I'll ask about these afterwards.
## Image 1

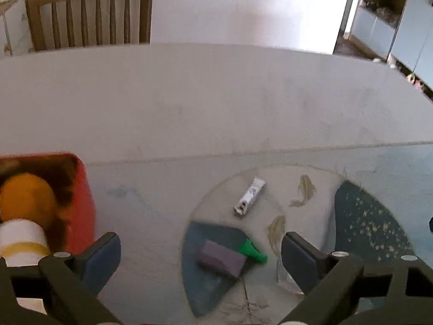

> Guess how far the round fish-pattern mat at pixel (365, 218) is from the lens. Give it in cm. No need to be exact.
From the look of it, the round fish-pattern mat at pixel (365, 218) is 31cm from the camera.
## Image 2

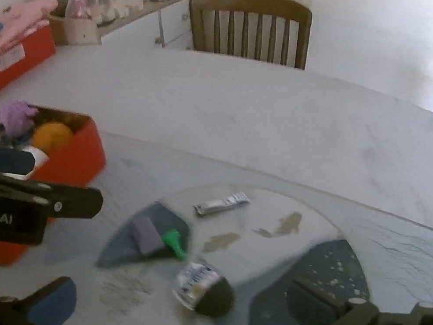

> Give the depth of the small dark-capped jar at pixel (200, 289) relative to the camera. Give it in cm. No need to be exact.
The distance from the camera to the small dark-capped jar at pixel (200, 289) comes out to 25cm.
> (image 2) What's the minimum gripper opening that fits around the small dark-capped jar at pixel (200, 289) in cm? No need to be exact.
From the image, the width of the small dark-capped jar at pixel (200, 289) is estimated at 5cm.
